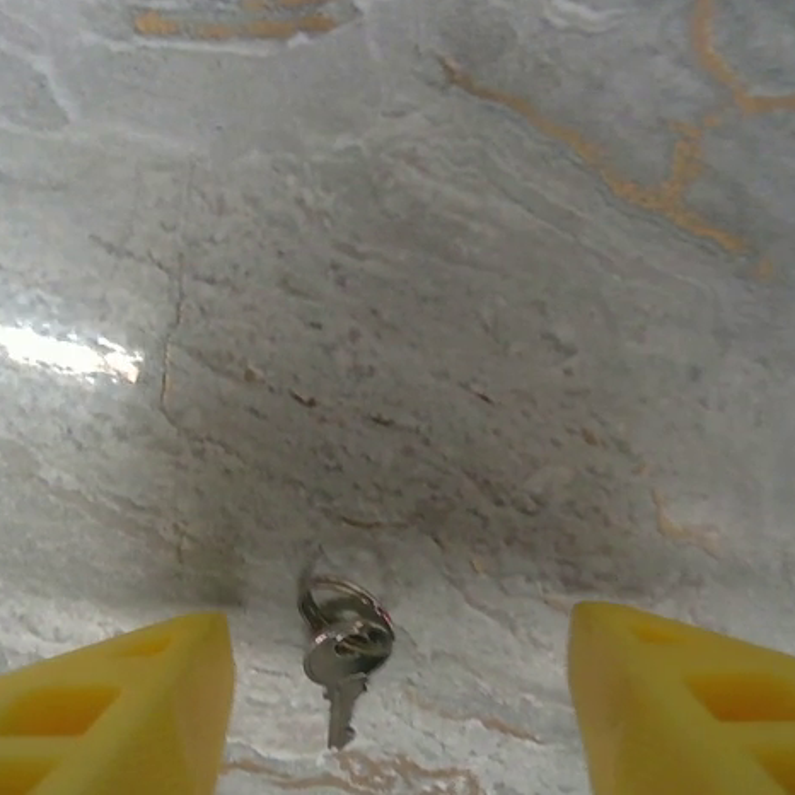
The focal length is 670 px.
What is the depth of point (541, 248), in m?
0.08
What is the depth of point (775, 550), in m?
0.10
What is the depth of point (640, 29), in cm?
7.2
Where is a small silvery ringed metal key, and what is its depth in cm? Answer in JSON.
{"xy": [342, 657], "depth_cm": 10.6}
